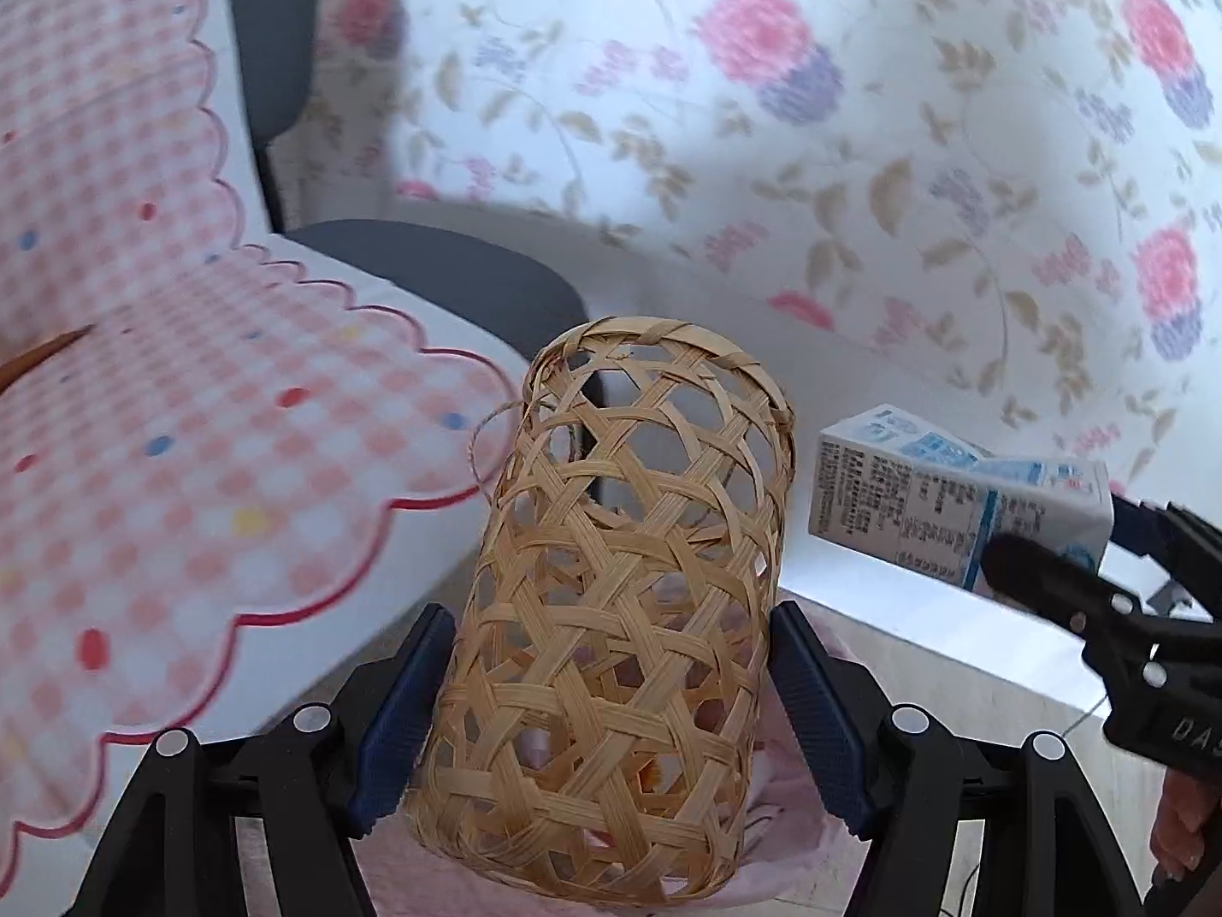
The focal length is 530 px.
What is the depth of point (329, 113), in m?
0.536
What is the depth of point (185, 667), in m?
0.128
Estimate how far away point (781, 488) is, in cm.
11.8
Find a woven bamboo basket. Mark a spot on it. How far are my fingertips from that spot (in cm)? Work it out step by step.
Where the fingertips would meet: pixel (607, 615), depth: about 13.1 cm
Woven bamboo basket: pixel (586, 761), depth: about 7.5 cm
Forward = object depth - fingertip depth = 7.5 - 13.1 = -5.6 cm
Right of the fingertips: about -0.3 cm
Down from the fingertips: about 1.0 cm
Total distance = sqrt(forward^2 + right^2 + down^2) = sqrt((-5.6)^2 + (-0.3)^2 + 1.0^2) = 5.7 cm
